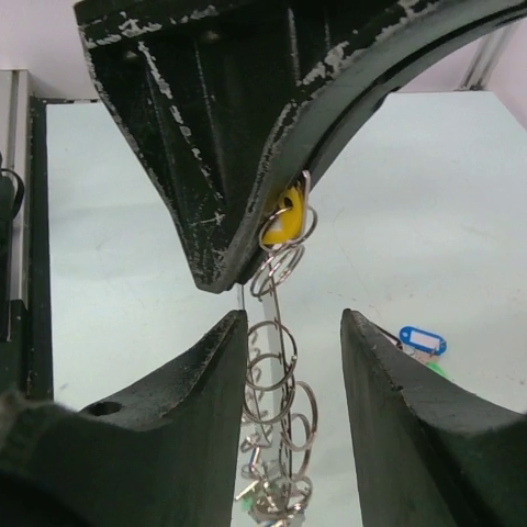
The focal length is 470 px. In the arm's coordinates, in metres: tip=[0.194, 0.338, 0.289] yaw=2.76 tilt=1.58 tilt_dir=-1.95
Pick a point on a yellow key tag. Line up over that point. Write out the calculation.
Yellow key tag: pixel (283, 231)
Going straight down, the gripper lands at: (294, 319)
Gap right in the picture: about -0.009 m
Gap up in the picture: about 0.008 m
Picture right, in the arm's axes = (cos(yaw), sin(yaw)) = (cos(2.76), sin(2.76)) = (-0.928, 0.372)
Picture up, in the arm's axes = (-sin(yaw), cos(yaw)) = (-0.372, -0.928)
Move = gap right * picture right + gap up * picture up = -0.009 * (-0.928, 0.372) + 0.008 * (-0.372, -0.928) = (0.005, -0.011) m
Goal = tip + move = (0.194, 0.338) + (0.005, -0.011) = (0.199, 0.327) m
Length of the move = sqrt(0.005^2 + (-0.011)^2) = 0.012 m
Already lined up (within 0.02 m)? 0.012 < 0.02, so yes
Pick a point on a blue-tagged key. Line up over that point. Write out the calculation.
Blue-tagged key: pixel (416, 337)
Going straight down, the gripper lands at: (294, 319)
Gap right in the picture: about 0.170 m
Gap up in the picture: about 0.172 m (as if seen from straight overhead; perspective puts the point's pixel below the landing spot)
Picture right, in the arm's axes = (cos(yaw), sin(yaw)) = (cos(2.76), sin(2.76)) = (-0.928, 0.372)
Picture up, in the arm's axes = (-sin(yaw), cos(yaw)) = (-0.372, -0.928)
Move = gap right * picture right + gap up * picture up = 0.170 * (-0.928, 0.372) + 0.172 * (-0.372, -0.928) = (-0.222, -0.096) m
Goal = tip + move = (0.194, 0.338) + (-0.222, -0.096) = (-0.028, 0.242) m
Length of the move = sqrt((-0.222)^2 + (-0.096)^2) = 0.242 m
Already lined up (within 0.02 m)? 0.242 >= 0.02, so no
